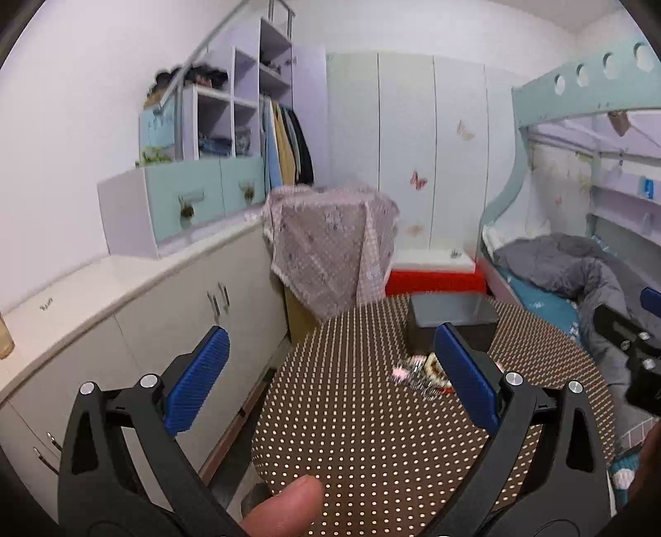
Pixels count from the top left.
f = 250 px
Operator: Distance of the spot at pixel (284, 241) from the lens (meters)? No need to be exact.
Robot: ~1.18 meters
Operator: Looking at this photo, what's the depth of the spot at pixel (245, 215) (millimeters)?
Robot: ~1114 millimeters
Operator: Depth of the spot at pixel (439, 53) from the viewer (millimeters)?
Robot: ~1259 millimeters
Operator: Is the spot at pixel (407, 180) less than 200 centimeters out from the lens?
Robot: yes
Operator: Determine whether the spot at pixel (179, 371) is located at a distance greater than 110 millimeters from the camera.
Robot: no
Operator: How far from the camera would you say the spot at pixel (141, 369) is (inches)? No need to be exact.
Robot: ~18 inches
